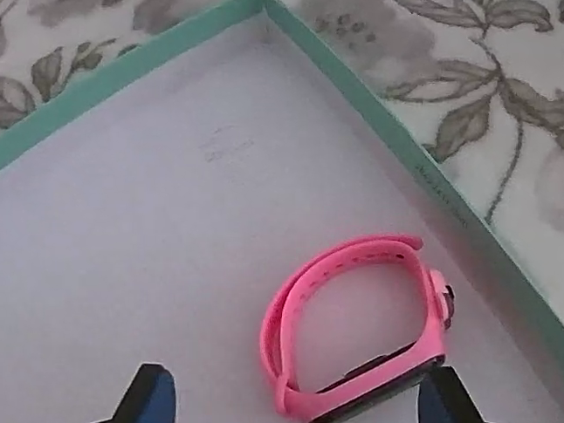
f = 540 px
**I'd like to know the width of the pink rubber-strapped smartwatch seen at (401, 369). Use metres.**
Approximately 0.060 m.

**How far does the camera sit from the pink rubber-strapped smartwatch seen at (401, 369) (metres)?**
Maybe 0.148 m.

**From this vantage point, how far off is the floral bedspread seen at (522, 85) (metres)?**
0.205 m, roughly.

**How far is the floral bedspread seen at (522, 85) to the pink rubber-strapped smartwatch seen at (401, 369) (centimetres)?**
~13.3 cm

